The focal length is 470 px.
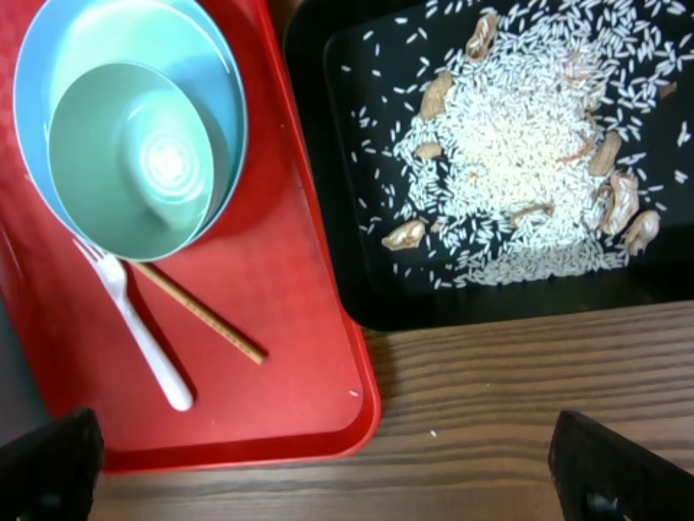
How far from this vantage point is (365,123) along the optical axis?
0.287 metres

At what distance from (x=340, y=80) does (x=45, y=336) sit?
0.335 metres

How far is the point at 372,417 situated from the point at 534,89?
22.4 cm

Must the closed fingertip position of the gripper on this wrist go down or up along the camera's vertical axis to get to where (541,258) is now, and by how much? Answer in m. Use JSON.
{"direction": "up", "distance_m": 0.036}

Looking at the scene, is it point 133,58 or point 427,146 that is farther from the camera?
point 133,58

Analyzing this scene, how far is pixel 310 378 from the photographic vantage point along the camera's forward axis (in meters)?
0.338

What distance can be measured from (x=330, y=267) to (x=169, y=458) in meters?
0.239

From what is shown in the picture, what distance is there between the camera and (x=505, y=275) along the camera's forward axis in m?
0.286

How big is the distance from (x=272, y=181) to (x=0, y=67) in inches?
9.41

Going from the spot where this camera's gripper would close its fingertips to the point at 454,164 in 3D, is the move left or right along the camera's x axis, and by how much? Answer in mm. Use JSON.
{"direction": "right", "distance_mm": 68}

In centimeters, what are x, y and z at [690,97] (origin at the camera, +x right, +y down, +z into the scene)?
(17.3, -8.2, 24.2)

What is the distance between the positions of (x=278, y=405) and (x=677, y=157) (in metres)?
0.295

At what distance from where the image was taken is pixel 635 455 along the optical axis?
0.244 ft

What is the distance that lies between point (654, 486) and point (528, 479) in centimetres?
28.5

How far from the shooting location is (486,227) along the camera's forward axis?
283 mm

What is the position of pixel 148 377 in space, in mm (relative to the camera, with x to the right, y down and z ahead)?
(-164, 96, 378)

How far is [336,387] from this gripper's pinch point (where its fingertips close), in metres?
0.246

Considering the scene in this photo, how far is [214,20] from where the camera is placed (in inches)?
10.82

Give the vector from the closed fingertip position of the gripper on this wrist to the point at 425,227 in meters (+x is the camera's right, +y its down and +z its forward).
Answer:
(0.053, -0.055, 0.197)

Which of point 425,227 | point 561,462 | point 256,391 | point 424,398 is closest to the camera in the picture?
point 561,462

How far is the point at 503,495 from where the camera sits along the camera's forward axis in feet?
1.065

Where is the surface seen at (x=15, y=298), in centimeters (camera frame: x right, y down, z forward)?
(-28.5, 3.3, 38.7)

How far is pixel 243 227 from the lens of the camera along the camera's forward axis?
12.75 inches

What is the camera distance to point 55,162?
0.291 meters

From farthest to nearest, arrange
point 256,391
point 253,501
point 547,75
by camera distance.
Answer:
point 253,501, point 256,391, point 547,75

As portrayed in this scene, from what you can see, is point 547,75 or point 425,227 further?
point 425,227

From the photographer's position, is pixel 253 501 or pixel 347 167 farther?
pixel 253 501
